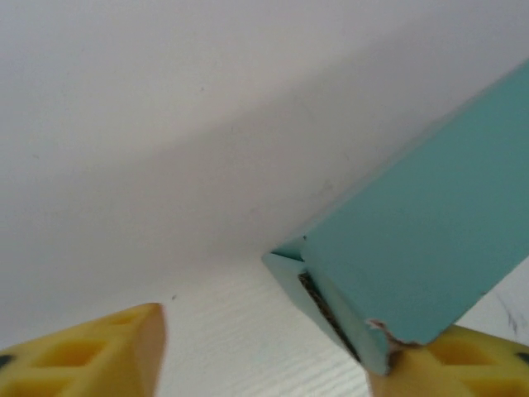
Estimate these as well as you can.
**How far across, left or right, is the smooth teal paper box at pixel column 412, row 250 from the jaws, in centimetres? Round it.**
3 right

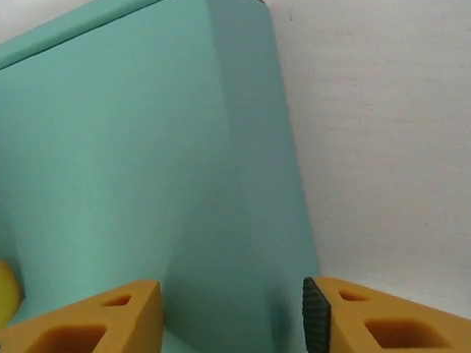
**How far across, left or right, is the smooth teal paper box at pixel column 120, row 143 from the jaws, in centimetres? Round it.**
3 left

